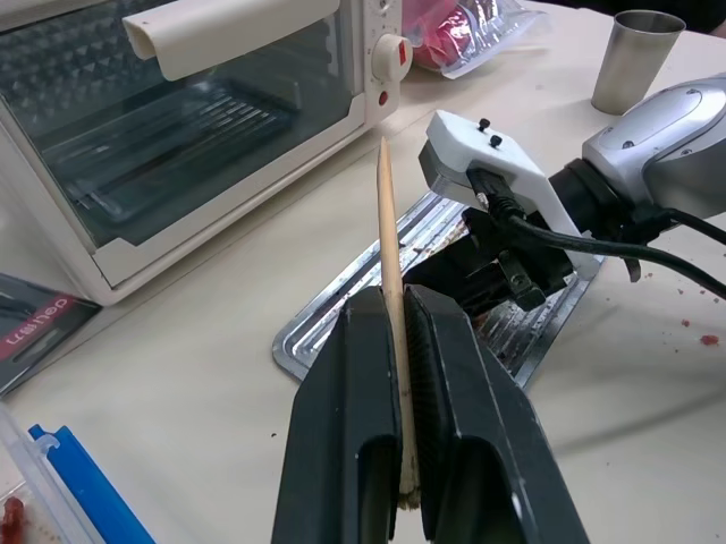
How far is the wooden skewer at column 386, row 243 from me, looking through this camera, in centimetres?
Somewhere near 11.8 centimetres.
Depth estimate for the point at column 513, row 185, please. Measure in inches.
The point at column 513, row 185 sits about 8.0 inches away.
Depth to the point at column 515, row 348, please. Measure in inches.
It's 10.8 inches away.
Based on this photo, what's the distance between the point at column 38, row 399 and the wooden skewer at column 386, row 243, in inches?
I get 10.2 inches.
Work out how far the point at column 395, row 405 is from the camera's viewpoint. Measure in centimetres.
Around 6.2 centimetres.
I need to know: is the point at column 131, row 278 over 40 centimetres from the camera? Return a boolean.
false
